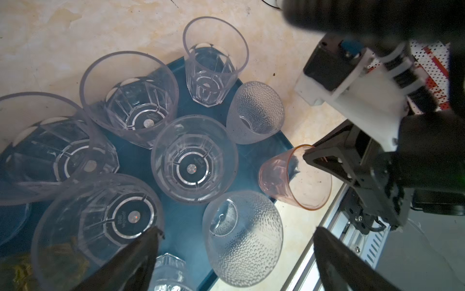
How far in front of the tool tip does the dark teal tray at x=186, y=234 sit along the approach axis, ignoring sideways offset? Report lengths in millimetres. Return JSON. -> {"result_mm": 85}
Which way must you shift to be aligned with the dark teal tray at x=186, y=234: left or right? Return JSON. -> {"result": "left"}
